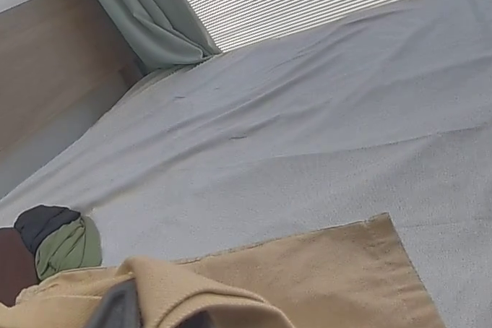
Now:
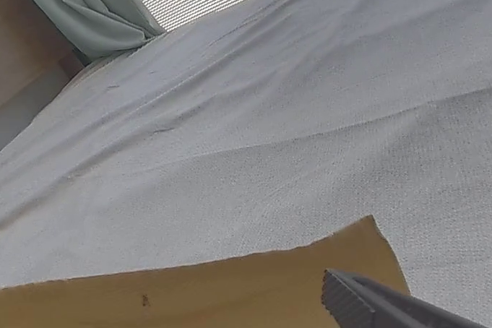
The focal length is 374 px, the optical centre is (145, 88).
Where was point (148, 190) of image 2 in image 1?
[234, 179]
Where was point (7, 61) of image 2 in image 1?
[78, 64]
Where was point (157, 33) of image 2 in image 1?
[214, 52]
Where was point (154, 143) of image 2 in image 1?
[232, 146]
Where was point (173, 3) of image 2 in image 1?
[230, 27]
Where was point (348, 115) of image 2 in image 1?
[382, 137]
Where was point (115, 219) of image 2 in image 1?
[210, 199]
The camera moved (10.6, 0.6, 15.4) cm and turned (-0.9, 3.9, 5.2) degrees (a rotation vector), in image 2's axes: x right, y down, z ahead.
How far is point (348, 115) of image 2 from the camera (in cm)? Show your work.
Match in image 1: (382, 137)
Lens distortion: too large to triangulate
Depth: about 31.6 cm
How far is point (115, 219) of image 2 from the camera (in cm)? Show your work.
Match in image 1: (210, 199)
Lens distortion: too large to triangulate
Depth: about 38.8 cm
